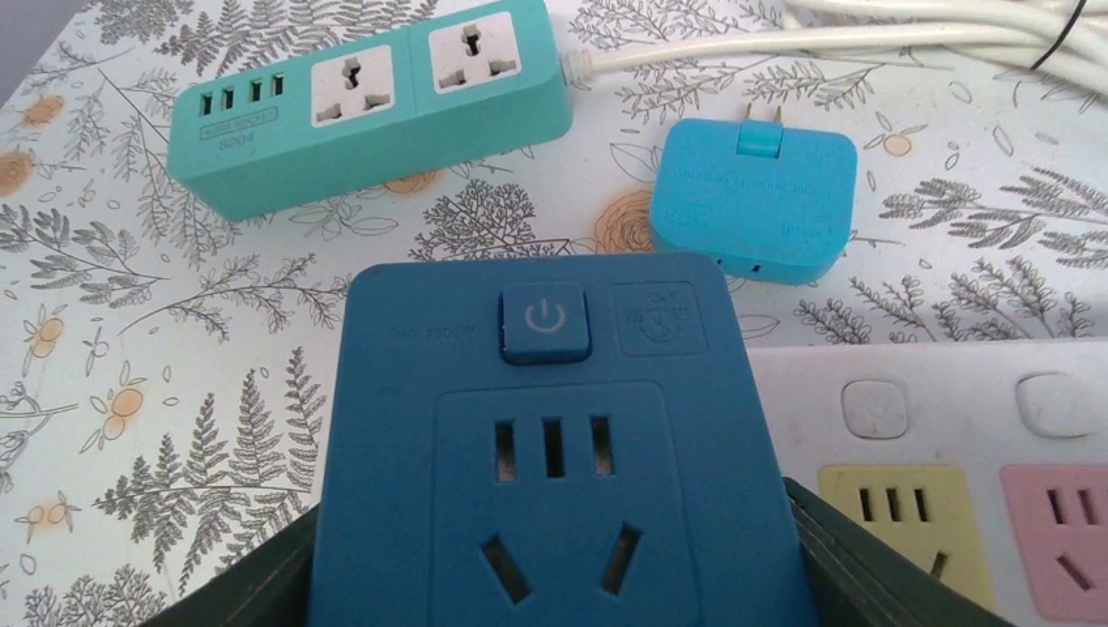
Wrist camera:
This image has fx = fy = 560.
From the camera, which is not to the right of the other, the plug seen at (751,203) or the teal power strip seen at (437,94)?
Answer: The teal power strip.
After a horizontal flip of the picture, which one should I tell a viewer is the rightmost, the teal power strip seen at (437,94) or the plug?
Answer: The teal power strip.
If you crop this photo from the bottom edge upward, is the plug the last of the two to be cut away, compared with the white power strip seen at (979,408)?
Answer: Yes.
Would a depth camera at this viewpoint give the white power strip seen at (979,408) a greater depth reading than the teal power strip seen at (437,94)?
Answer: No.
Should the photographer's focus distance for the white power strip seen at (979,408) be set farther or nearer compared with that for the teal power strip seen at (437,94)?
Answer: Nearer.
